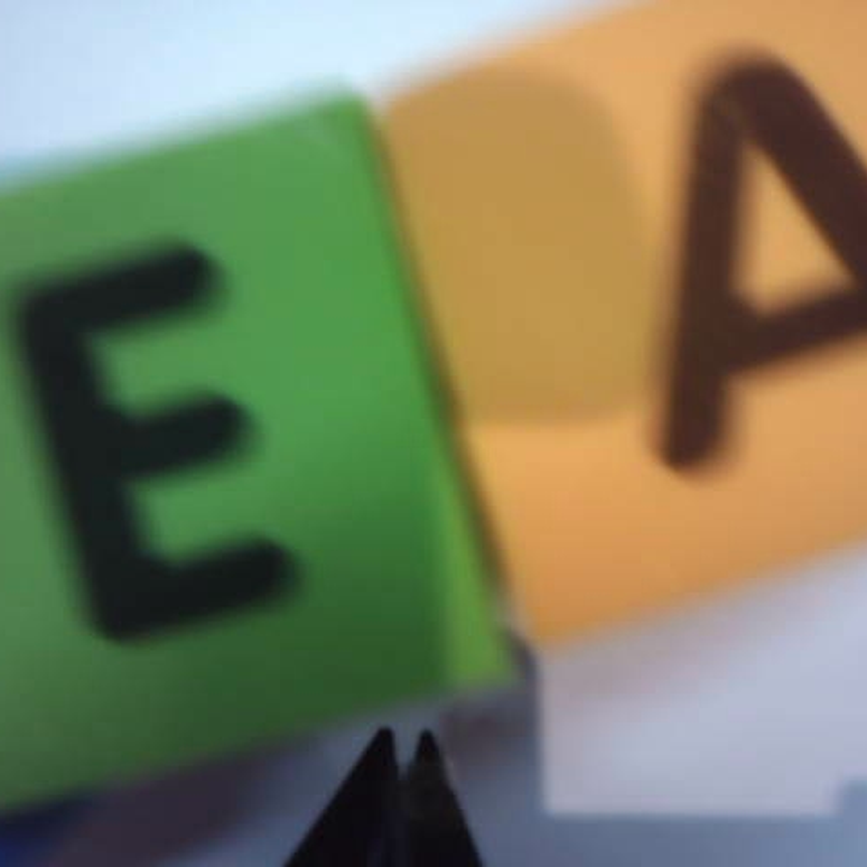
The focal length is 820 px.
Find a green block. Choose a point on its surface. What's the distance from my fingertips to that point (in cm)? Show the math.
Where the fingertips would meet: pixel (403, 764), depth ≈ 9.5 cm
Green block: pixel (188, 540), depth ≈ 6.4 cm
Forward = object depth − fingertip depth = 6.4 − 9.5 = -3.1 cm
Right of the fingertips ≈ -1.4 cm
Down from the fingertips ≈ -3.0 cm
Straight-line distance = √(forward² + right² + down²) = √((-3.1)² + (-1.4)² + (-3.0)²) = 4.5 cm
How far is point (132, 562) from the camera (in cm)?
6.4
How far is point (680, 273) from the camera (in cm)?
6.3
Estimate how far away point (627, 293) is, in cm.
6.3
